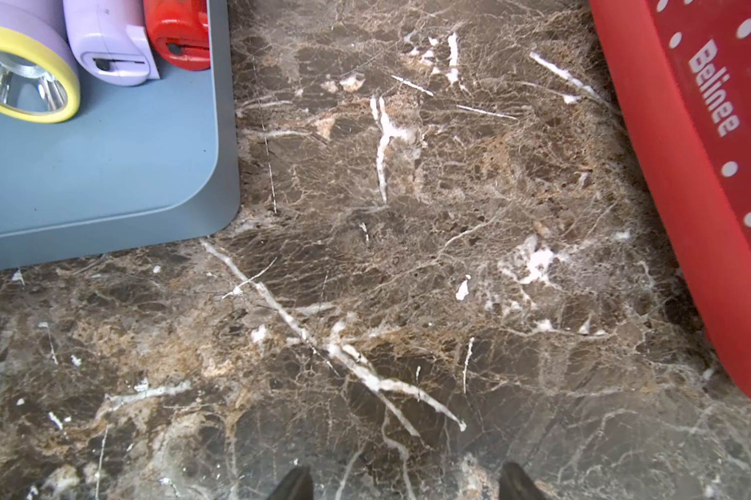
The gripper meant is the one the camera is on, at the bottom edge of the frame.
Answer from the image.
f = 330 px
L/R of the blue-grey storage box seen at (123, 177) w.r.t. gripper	Left
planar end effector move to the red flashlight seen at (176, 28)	13.1 cm left; 12.9 cm up
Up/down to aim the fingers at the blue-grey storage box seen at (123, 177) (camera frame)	Up
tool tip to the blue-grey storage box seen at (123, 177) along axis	13.9 cm
